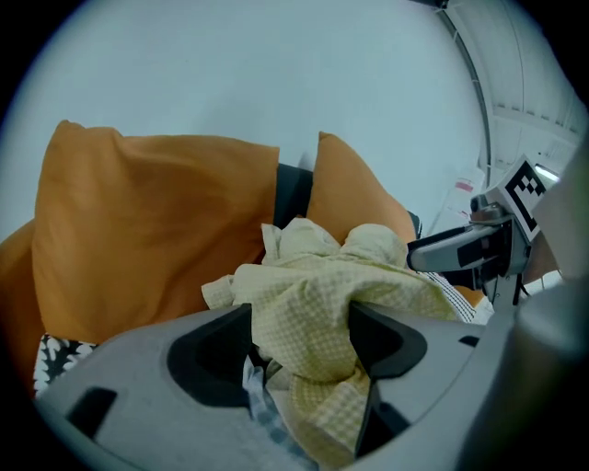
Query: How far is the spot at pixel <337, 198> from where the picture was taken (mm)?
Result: Around 246 millimeters.
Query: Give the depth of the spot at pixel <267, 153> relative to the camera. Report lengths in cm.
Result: Around 27.3 centimeters.
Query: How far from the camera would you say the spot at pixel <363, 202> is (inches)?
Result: Around 10.5 inches.
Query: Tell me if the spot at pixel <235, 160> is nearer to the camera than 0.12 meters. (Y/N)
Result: N.
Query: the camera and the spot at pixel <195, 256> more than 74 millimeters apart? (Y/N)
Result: Y.
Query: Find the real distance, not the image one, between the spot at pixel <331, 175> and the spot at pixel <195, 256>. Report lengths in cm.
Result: Around 27.7 centimeters.
